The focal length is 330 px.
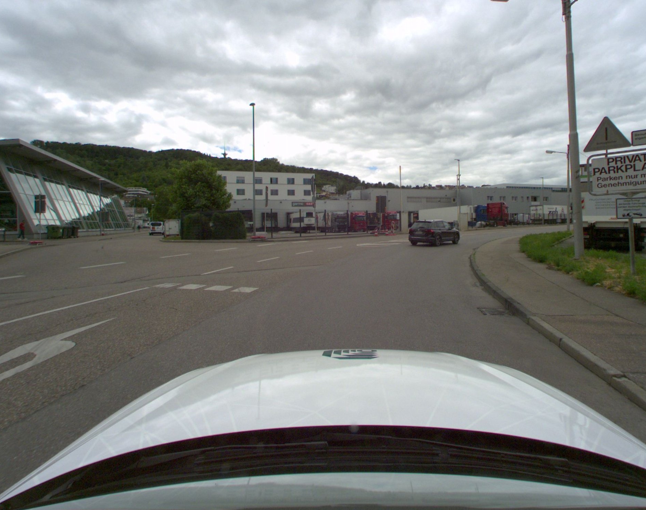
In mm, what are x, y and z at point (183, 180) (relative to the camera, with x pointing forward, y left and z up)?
(37147, 15179, 8161)

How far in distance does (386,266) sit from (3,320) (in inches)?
362

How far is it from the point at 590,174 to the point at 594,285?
8.01 ft

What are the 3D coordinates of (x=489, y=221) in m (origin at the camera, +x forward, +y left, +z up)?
(48.31, -25.17, 4.94)

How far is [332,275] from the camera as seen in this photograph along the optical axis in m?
9.65

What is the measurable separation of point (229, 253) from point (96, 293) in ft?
26.7

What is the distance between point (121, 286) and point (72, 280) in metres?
1.78

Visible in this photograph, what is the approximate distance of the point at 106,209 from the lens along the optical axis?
6327 cm

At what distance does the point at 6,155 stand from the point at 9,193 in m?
4.78

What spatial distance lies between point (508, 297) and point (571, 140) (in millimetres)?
6098

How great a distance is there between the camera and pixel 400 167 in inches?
1331

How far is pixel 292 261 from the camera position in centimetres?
1269

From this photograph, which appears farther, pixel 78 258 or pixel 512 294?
pixel 78 258

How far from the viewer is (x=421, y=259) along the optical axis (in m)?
13.5

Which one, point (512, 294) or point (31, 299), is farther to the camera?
point (31, 299)

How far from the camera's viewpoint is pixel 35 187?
126ft

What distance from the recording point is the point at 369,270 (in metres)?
10.7

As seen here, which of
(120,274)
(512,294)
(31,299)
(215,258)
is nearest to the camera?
(512,294)

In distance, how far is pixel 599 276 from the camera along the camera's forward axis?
22.5ft

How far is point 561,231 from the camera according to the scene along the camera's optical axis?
24.7 metres

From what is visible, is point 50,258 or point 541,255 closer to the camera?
point 541,255

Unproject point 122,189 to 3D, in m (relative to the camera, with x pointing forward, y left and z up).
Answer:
(75.31, 43.62, 14.30)

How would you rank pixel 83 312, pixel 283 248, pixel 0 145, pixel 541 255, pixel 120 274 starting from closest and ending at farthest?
pixel 83 312, pixel 120 274, pixel 541 255, pixel 283 248, pixel 0 145
